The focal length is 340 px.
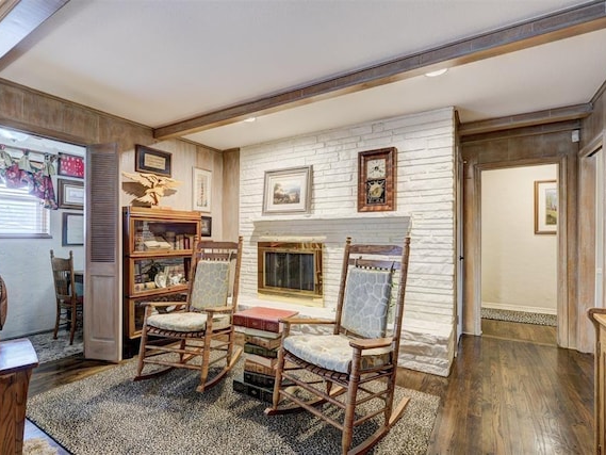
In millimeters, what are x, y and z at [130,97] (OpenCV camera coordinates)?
(-1515, -1139, 2898)

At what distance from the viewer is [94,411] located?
2.20 m

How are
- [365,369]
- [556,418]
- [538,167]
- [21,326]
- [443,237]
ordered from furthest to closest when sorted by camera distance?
1. [538,167]
2. [21,326]
3. [443,237]
4. [556,418]
5. [365,369]

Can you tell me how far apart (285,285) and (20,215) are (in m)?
3.39

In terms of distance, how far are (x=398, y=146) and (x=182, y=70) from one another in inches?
84.1

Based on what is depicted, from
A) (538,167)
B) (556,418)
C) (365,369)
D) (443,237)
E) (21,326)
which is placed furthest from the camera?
(538,167)

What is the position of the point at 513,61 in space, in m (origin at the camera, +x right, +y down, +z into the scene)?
(1.46, -1.15, 2.37)

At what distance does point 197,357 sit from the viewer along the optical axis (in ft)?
10.6

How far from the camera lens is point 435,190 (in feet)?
10.6

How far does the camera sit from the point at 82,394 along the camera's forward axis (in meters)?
2.44

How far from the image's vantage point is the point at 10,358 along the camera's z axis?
1.60 metres

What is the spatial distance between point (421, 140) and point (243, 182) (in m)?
2.34

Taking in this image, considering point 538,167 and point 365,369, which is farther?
point 538,167

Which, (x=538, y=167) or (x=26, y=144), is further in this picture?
(x=538, y=167)

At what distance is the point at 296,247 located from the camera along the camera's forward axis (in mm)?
4066

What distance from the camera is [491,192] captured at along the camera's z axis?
559cm

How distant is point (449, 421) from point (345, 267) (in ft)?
3.89

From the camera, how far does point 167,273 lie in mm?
3740

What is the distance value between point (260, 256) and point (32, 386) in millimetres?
2532

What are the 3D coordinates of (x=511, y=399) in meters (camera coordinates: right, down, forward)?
(1.54, 1.26, 2.51)

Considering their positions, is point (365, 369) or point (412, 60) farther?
point (412, 60)

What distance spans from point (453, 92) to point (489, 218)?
3449 mm

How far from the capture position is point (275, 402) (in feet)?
7.13
